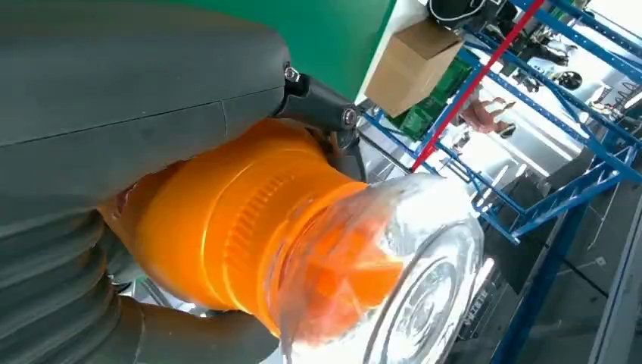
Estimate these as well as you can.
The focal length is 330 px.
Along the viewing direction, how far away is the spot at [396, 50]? Seen from the camera, the spot at [396, 50] lies at a depth of 863 mm.
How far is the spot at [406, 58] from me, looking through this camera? The distance between the lens and the spot at [406, 58] is 857 mm.
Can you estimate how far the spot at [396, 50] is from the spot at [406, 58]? The actual distance between the spot at [406, 58] and the spot at [396, 50] is close to 35 mm.
